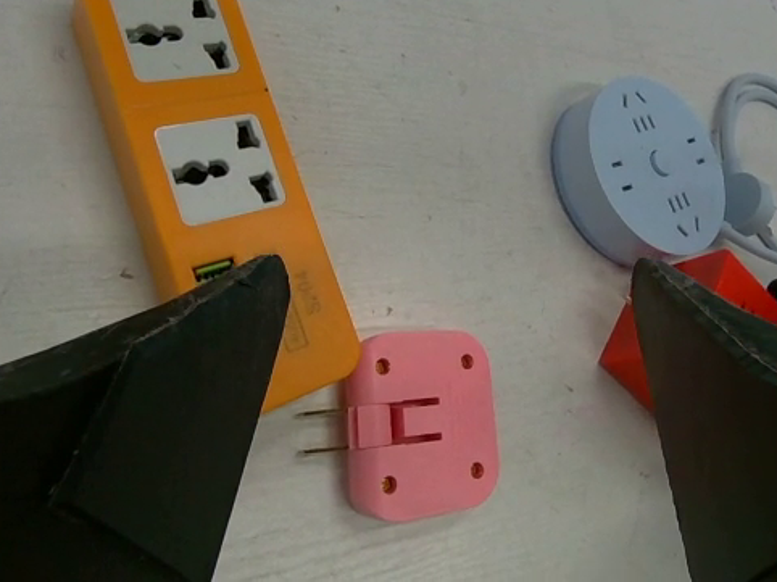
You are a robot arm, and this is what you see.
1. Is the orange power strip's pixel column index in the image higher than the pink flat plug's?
No.
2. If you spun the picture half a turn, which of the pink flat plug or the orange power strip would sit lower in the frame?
The orange power strip.
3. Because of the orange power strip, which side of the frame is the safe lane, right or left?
Right.
